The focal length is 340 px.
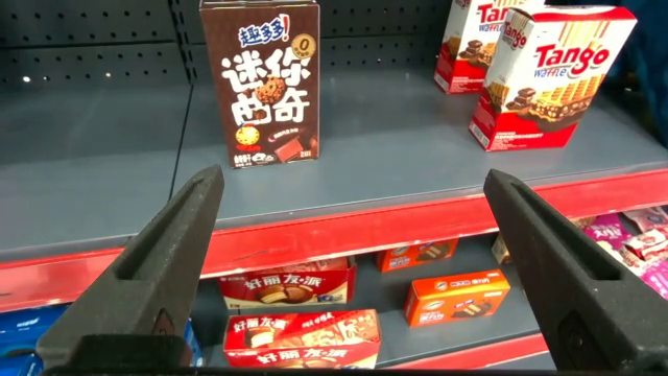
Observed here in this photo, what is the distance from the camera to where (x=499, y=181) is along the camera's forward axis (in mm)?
115

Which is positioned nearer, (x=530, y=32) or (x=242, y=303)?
(x=530, y=32)

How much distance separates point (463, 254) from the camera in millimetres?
651

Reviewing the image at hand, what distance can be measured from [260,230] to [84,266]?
0.408 ft

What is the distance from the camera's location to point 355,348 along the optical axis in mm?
463

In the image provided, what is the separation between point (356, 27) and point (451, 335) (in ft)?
1.577

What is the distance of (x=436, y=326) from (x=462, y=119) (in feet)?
1.175

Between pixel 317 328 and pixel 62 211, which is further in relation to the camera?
pixel 317 328

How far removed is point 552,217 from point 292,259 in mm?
202

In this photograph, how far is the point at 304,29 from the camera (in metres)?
0.242

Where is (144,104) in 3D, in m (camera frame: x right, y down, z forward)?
(-0.223, -0.098, 0.405)

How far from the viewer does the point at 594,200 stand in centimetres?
31.0

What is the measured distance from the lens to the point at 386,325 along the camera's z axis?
1.838ft

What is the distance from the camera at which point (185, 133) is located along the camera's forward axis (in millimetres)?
359

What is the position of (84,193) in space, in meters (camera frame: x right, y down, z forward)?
(-0.213, 0.005, 0.292)

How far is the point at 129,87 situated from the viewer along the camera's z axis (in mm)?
440

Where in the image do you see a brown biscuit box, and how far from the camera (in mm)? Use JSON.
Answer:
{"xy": [261, 78], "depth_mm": 258}

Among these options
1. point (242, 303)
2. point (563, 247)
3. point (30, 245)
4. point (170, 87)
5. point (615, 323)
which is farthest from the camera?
point (242, 303)
